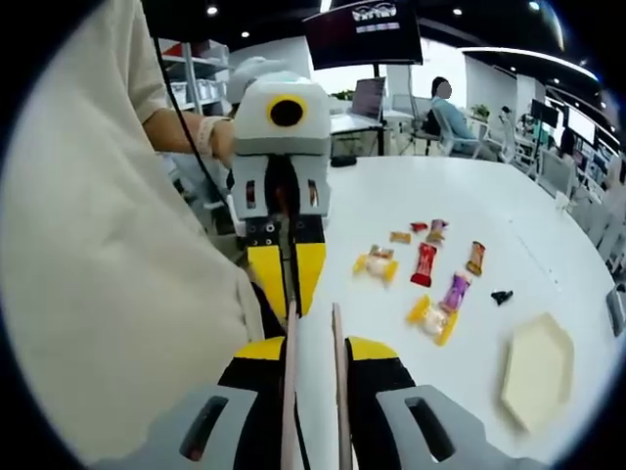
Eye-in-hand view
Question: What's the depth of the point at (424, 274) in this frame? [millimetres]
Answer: 309 mm

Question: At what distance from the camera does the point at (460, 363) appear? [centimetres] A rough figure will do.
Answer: 20 cm

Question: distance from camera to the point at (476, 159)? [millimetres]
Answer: 1458 mm

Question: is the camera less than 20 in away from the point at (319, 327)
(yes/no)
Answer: Yes

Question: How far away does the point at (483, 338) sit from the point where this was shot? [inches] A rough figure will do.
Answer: 8 in

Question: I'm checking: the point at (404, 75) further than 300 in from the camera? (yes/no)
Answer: No

